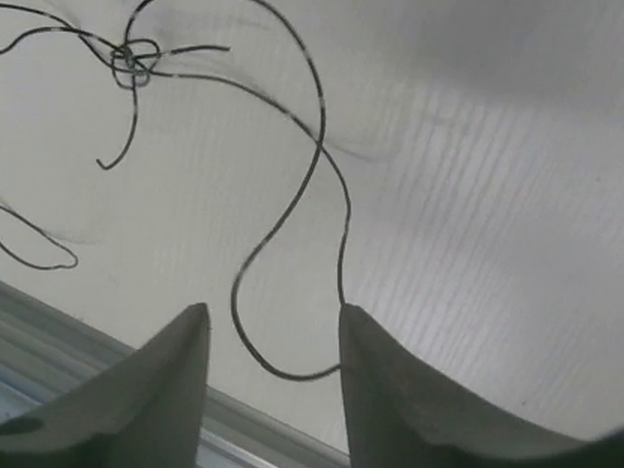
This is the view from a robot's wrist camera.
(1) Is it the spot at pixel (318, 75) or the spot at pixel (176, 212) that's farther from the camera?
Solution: The spot at pixel (176, 212)
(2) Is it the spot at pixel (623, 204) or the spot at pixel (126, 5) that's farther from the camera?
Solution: The spot at pixel (126, 5)
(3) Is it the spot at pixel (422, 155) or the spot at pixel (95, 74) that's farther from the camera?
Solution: The spot at pixel (95, 74)
